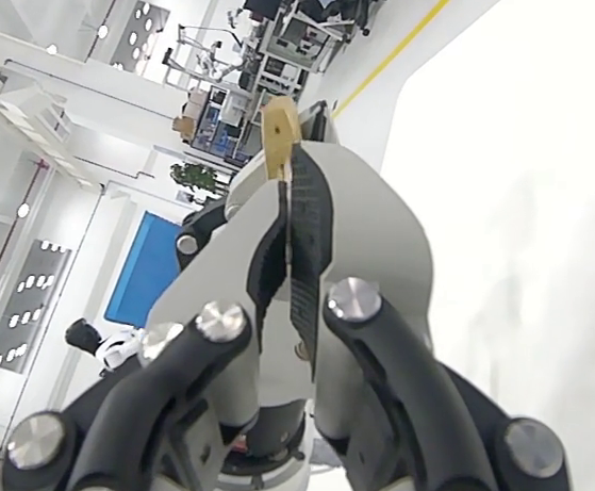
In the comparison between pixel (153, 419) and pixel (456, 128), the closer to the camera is pixel (153, 419).
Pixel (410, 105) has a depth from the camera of 0.60 meters.
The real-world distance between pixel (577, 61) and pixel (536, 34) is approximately 0.06 meters.
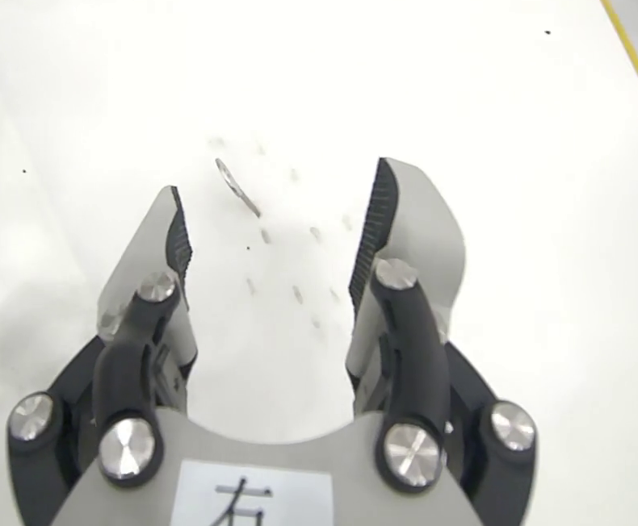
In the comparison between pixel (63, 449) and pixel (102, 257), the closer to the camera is pixel (63, 449).
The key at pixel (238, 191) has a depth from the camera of 0.17 meters.
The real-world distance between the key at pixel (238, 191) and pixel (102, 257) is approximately 0.06 meters.
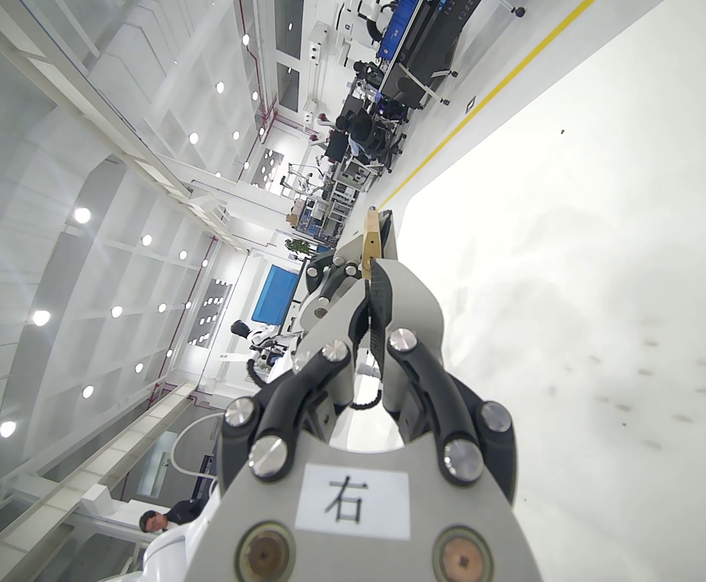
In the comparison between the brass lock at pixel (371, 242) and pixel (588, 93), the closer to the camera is the brass lock at pixel (371, 242).
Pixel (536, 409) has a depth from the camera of 0.20 meters.
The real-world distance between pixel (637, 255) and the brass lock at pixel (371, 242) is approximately 0.18 meters.
